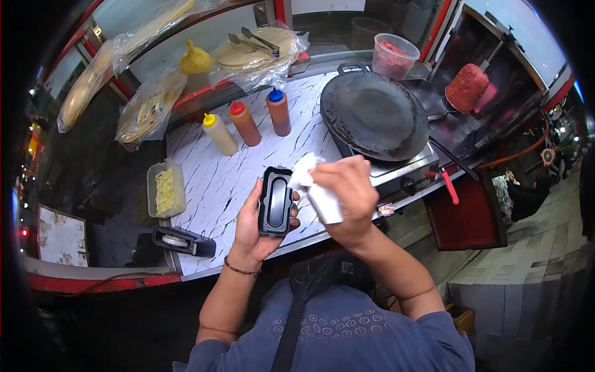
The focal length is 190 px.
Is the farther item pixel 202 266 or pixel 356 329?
pixel 202 266

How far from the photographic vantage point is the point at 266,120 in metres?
0.659

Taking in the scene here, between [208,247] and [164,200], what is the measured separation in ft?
0.843

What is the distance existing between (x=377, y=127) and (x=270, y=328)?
0.531 meters

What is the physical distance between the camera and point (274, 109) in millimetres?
506

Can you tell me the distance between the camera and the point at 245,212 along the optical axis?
0.284 m

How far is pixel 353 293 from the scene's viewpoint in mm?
352

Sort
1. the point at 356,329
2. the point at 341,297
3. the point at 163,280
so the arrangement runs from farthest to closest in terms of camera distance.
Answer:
the point at 163,280 > the point at 341,297 > the point at 356,329

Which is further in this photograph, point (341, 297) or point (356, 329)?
point (341, 297)

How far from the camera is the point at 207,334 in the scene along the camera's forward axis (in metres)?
0.275

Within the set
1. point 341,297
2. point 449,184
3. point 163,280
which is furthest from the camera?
point 449,184

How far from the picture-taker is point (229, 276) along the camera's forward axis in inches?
11.41

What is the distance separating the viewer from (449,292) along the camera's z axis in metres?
1.308

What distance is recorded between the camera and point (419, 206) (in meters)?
1.543

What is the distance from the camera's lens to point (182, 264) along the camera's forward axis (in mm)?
529

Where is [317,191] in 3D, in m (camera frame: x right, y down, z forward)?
(0.016, -0.002, 0.229)

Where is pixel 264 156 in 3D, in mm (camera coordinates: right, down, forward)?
(-137, -125, 626)

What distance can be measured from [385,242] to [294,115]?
1.827ft

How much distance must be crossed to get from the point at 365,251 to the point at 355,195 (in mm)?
108

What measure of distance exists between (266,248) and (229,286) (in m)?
0.103

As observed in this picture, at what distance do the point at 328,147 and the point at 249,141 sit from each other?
0.268m

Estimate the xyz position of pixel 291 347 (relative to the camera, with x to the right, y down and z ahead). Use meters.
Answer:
(-0.018, 0.218, 0.203)

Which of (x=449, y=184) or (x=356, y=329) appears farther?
(x=449, y=184)
